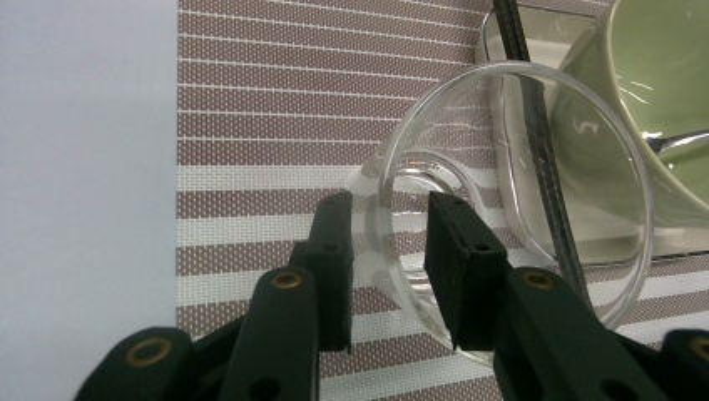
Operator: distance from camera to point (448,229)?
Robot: About 86mm.
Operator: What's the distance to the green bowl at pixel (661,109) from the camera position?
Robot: About 208mm.
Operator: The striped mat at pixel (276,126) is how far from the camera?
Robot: About 166mm.
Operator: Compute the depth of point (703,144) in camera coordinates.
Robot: About 200mm.
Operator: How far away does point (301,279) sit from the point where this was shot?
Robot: About 72mm.
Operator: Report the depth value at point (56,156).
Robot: About 137mm.
